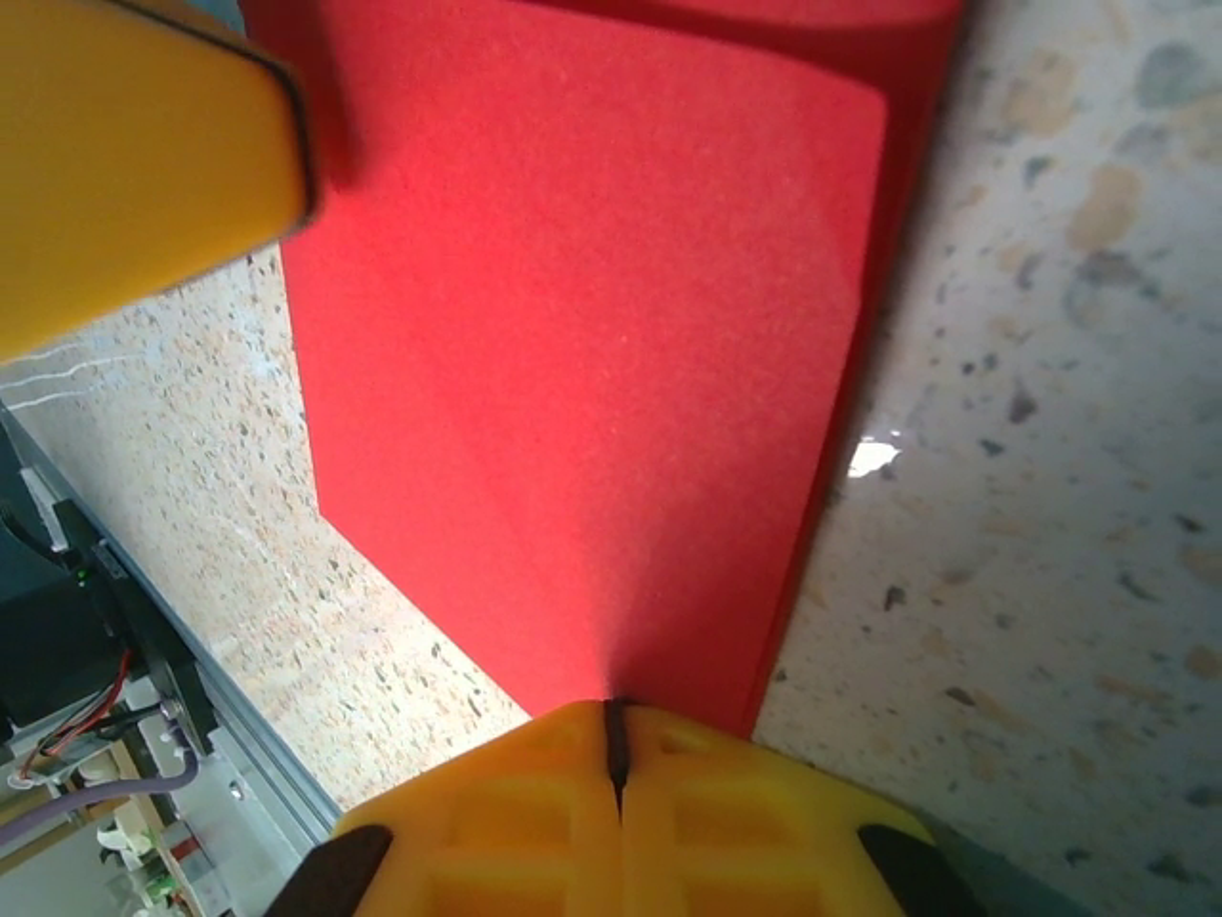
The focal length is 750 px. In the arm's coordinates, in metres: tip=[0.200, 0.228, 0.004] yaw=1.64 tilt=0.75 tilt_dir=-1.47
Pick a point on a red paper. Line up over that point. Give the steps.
Red paper: at (587, 272)
Going straight down, the gripper lands at: (631, 738)
Gap right in the picture ~ -0.003 m
Gap up in the picture ~ 0.058 m
Picture right, in the arm's axes = (cos(yaw), sin(yaw)) = (cos(1.64), sin(1.64)) = (-0.069, 0.998)
Picture up, in the arm's axes = (-sin(yaw), cos(yaw)) = (-0.998, -0.069)
Move = gap right * picture right + gap up * picture up = -0.003 * (-0.069, 0.998) + 0.058 * (-0.998, -0.069) = (-0.058, -0.007) m
New position = tip + move = (0.200, 0.228) + (-0.058, -0.007) = (0.142, 0.221) m
Length of the move = sqrt((-0.058)**2 + (-0.007)**2) = 0.058 m
Lined up before the move (within 0.02 m)? 0.058 >= 0.02, so no
